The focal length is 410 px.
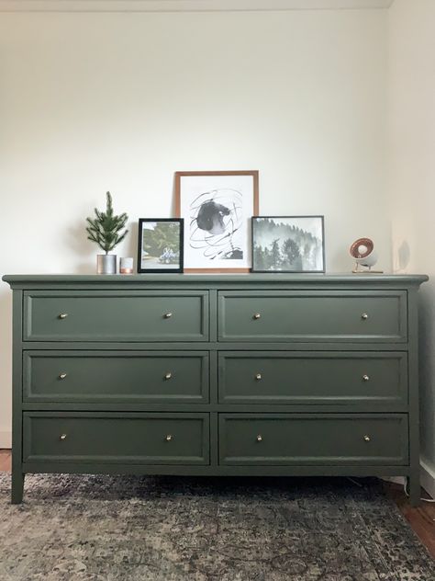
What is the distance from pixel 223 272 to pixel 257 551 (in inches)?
54.5

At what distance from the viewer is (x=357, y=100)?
2408 mm

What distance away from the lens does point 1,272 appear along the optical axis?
2.48 m

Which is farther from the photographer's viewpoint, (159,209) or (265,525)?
(159,209)

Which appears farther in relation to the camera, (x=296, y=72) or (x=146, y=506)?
(x=296, y=72)

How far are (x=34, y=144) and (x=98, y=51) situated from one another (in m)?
0.68

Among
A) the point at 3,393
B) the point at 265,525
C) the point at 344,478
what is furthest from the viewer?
the point at 3,393

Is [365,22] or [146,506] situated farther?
[365,22]

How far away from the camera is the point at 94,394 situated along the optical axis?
1894 mm

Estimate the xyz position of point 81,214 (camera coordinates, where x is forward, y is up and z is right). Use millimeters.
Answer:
(2471, 455, -820)

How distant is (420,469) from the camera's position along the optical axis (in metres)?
2.01

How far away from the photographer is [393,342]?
186 centimetres

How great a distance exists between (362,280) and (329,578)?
1.15 metres

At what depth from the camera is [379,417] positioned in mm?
1855

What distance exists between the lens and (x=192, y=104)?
2439 mm

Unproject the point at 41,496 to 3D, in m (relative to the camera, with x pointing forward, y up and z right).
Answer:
(1.98, -0.99, -0.85)

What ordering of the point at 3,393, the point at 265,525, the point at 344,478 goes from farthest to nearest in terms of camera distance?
the point at 3,393, the point at 344,478, the point at 265,525

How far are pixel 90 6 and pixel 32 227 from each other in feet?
4.37

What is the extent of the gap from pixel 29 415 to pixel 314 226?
178 cm

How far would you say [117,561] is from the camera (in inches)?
59.3

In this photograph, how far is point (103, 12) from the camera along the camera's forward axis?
8.01ft

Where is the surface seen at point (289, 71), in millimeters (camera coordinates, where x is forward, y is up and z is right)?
(2418, 1289, 424)

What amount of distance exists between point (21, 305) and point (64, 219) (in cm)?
76
